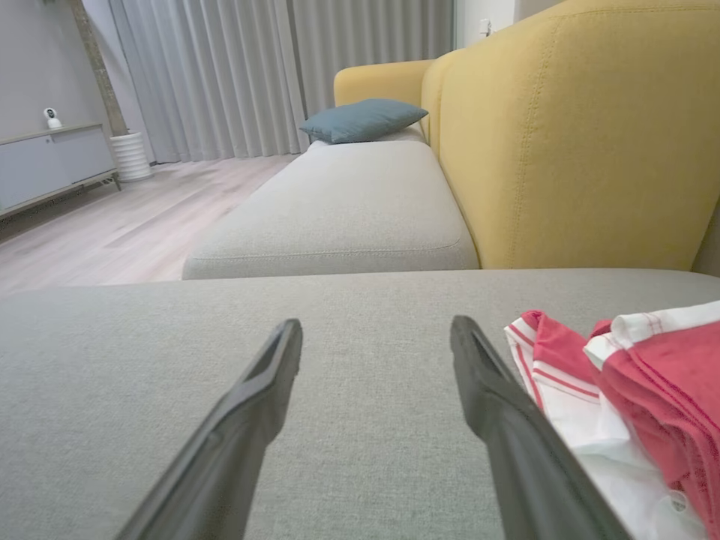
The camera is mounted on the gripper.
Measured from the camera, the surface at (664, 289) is 0.391 m away.
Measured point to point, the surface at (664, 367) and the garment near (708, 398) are 0.022 m apart.
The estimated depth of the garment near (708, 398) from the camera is 0.149 m.
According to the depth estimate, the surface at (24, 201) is 2.182 m from the camera.
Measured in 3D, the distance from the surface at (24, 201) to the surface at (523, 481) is 2.941 m.
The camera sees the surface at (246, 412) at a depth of 0.072 m.
